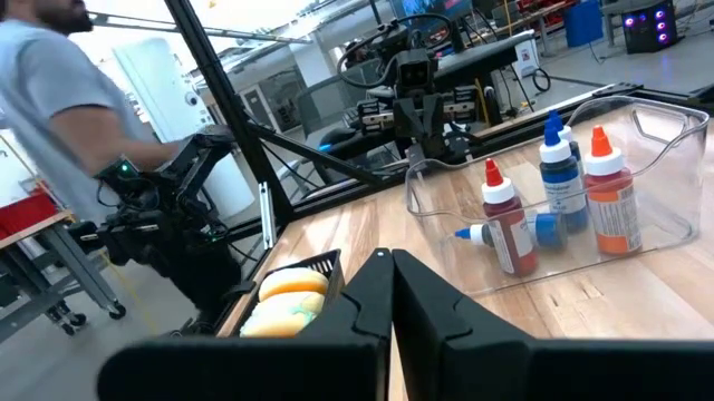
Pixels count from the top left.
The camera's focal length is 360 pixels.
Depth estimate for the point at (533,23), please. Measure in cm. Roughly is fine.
That's 527 cm.
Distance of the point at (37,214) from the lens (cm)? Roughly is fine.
Roughly 276 cm from the viewpoint.
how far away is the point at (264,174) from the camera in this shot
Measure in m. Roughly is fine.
Somewhere near 0.79 m.
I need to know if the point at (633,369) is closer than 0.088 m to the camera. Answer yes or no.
yes
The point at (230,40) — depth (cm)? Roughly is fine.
It's roughly 455 cm from the lens.
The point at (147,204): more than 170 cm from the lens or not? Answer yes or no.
no
